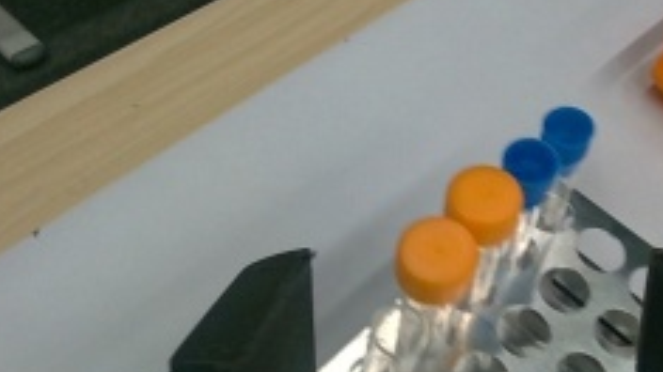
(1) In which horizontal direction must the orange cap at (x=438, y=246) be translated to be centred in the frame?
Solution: left
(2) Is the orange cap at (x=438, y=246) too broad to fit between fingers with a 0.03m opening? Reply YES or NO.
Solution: NO
